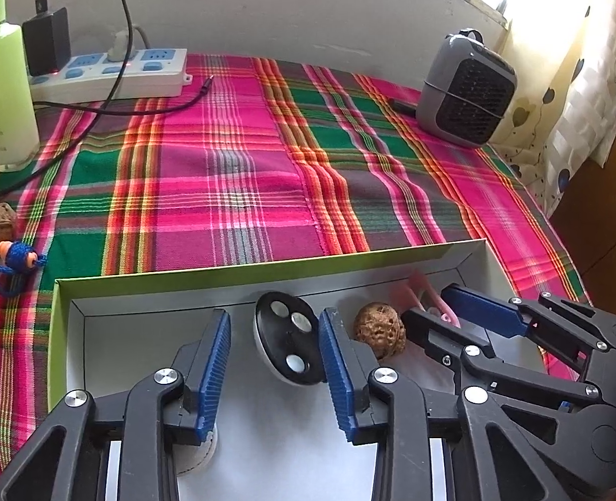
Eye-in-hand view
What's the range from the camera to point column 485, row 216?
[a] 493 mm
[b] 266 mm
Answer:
[b]
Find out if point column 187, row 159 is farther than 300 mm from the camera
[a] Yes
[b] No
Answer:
[b]
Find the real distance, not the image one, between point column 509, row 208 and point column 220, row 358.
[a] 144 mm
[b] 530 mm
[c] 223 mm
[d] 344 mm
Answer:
[d]
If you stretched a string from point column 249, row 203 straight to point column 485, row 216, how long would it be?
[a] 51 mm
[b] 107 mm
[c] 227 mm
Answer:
[c]
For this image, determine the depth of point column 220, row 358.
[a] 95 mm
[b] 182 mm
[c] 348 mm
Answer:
[a]
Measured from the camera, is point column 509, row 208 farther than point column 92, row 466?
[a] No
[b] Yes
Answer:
[b]
